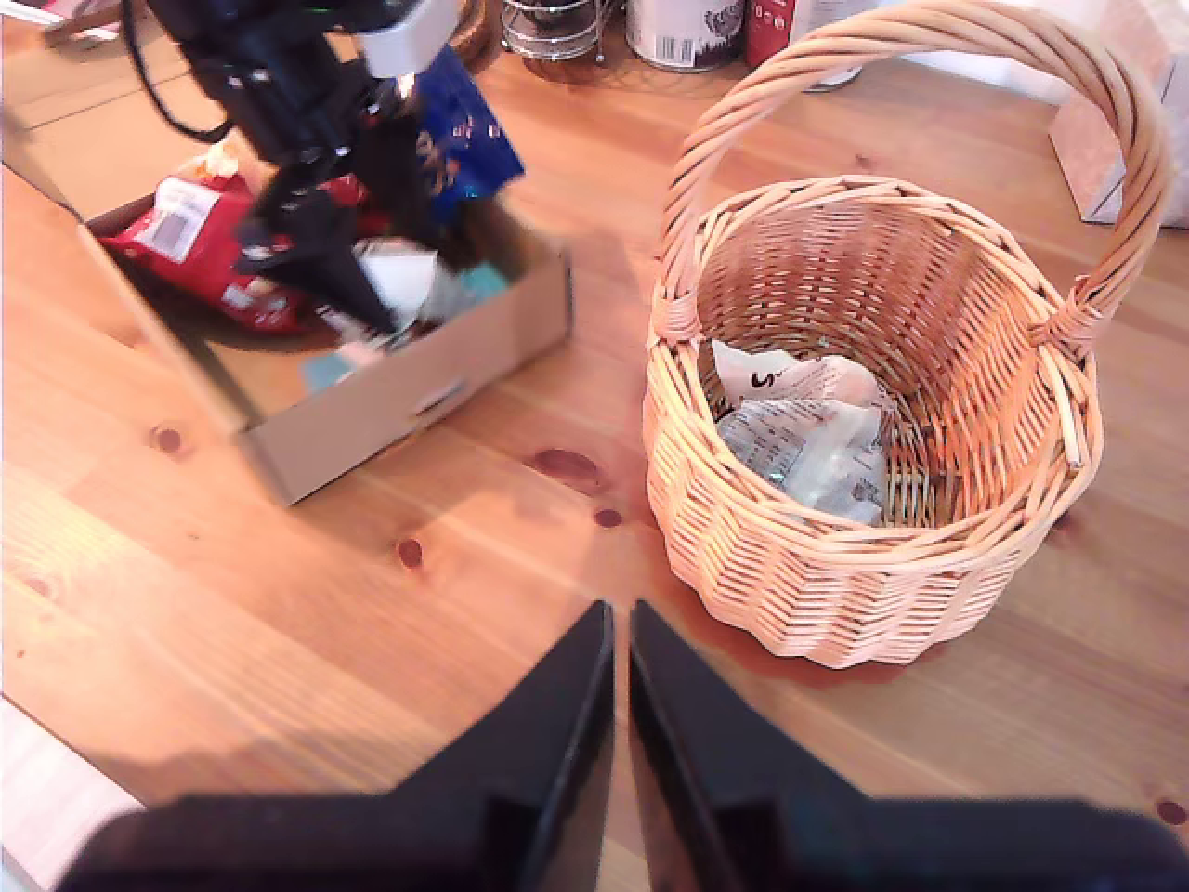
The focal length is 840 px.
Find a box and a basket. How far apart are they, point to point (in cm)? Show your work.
Box: pixel (400, 381), depth ≈ 42.5 cm
Basket: pixel (874, 558), depth ≈ 29.5 cm
Gap in the image plane ≈ 21.1 cm
Depth gap = 42.5 − 29.5 = 13.0 cm
Total distance = √(gap in the image plane² + depth gap²) = √(21.1² + 13.0²) = 24.8 cm
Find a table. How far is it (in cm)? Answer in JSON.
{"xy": [281, 614], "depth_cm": 40.7}
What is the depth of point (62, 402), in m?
0.49
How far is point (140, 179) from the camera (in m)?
0.60
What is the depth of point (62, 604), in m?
0.41
